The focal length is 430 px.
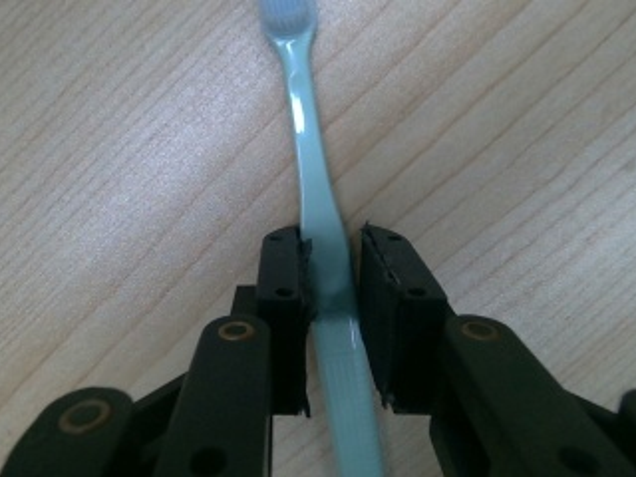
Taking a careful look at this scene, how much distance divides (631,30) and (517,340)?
0.081 m

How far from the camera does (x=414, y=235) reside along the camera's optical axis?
0.111m

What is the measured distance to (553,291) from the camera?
11.5 centimetres

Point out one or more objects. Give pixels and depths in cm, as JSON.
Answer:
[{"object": "pale mint-green toothbrush", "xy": [322, 223], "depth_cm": 9.4}]

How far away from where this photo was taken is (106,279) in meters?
0.111

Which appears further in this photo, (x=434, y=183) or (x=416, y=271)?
(x=434, y=183)

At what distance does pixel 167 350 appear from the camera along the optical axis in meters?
0.116

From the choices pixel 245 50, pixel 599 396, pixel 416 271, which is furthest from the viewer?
pixel 599 396

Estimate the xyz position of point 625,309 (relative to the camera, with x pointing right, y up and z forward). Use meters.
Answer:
(0.079, -0.018, 0.117)

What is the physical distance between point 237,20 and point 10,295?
9.3 cm

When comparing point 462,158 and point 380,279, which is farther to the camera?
point 462,158

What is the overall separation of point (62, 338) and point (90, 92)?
0.067m

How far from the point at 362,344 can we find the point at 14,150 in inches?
3.85

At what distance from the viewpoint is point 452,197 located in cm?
10.9

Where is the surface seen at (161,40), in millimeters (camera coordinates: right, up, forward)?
(-37, 47, 99)

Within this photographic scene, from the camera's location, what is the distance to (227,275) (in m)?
0.112

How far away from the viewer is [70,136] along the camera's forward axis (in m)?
0.103

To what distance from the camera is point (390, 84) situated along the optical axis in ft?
0.338
